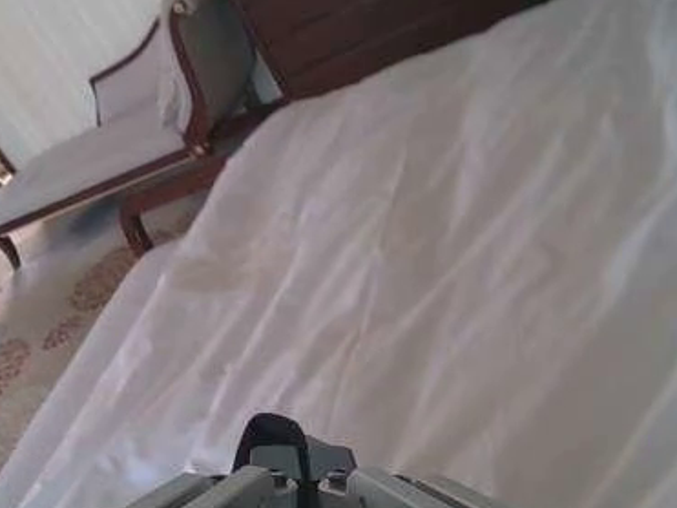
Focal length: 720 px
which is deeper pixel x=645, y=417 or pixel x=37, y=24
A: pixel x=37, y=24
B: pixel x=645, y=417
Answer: A
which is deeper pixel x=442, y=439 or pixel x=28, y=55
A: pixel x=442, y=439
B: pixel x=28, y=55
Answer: B
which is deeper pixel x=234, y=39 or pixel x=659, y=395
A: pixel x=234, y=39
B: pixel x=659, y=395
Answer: A
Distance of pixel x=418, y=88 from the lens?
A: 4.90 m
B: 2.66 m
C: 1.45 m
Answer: C
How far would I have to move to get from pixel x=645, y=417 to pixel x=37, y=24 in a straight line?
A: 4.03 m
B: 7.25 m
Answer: A
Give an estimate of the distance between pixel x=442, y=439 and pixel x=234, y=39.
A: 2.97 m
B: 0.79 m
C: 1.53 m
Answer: A
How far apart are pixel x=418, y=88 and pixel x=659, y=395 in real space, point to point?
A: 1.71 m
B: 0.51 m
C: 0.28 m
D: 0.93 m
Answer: D
